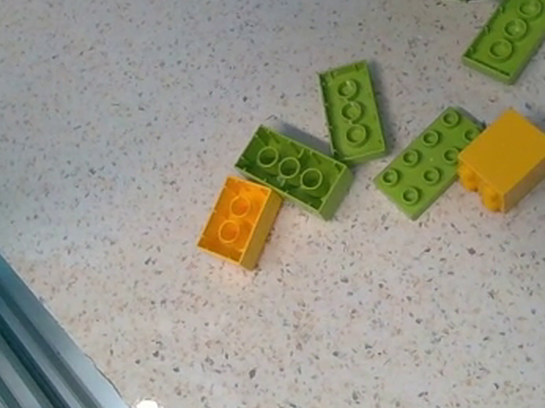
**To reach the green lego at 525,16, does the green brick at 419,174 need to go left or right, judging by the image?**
Right

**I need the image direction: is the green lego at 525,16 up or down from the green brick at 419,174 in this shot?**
Up

